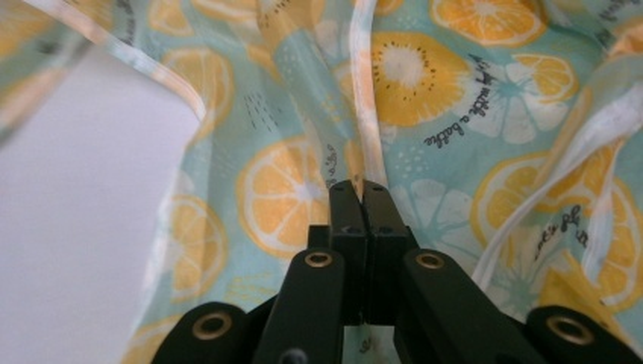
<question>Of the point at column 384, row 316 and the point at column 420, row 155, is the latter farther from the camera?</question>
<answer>Yes</answer>
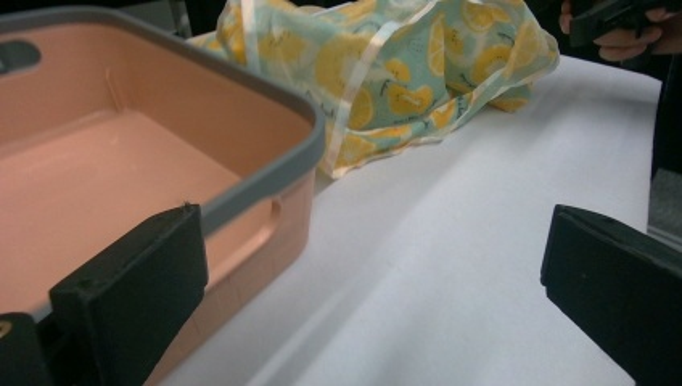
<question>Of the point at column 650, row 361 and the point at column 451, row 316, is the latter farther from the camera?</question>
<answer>Yes</answer>
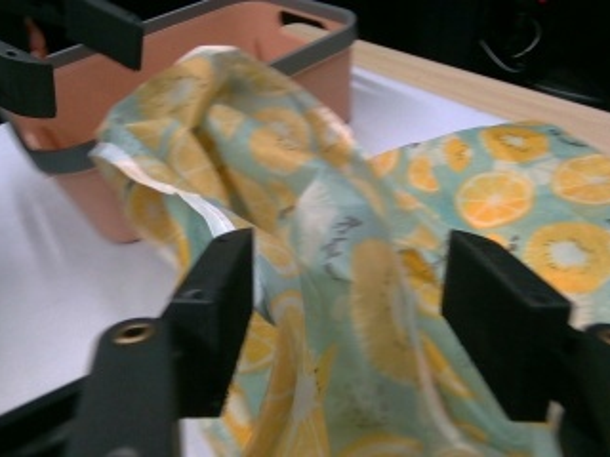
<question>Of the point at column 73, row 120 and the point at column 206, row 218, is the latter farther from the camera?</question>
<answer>No</answer>
